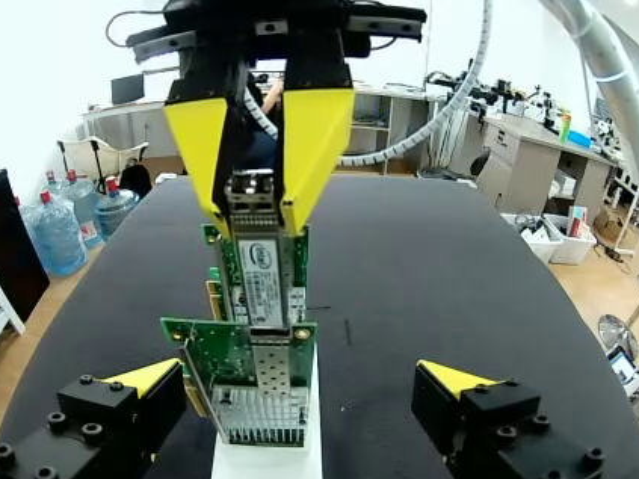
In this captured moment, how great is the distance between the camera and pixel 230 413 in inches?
6.16

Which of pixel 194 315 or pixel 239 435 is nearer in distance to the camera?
pixel 239 435

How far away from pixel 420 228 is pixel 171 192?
455 millimetres

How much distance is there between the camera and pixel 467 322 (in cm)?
32.2

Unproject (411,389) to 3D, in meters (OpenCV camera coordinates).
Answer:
(0.084, 0.132, 0.254)

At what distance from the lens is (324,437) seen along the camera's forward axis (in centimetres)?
21.4

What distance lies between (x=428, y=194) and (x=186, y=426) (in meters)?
0.558

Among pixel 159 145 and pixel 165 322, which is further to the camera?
pixel 159 145

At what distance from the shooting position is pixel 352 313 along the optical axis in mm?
330

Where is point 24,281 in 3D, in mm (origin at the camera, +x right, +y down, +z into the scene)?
(-1507, 207, 1097)

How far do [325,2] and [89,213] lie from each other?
194.6cm

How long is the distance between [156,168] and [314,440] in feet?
10.231

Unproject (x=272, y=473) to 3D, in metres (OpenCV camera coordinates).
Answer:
(-0.031, 0.167, 0.180)

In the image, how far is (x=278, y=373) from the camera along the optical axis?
0.135m

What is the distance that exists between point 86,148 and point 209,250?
179.0cm

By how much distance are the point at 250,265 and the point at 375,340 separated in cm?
23.3

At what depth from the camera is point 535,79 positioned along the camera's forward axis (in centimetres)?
235.3

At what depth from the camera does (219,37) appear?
11.8cm

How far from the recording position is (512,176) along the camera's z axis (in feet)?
5.370

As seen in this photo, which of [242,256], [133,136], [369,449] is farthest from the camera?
[133,136]

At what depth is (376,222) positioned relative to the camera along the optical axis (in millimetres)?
492

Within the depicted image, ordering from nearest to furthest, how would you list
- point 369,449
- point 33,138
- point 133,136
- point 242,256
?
point 242,256, point 369,449, point 33,138, point 133,136

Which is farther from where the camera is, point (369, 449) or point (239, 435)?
point (369, 449)
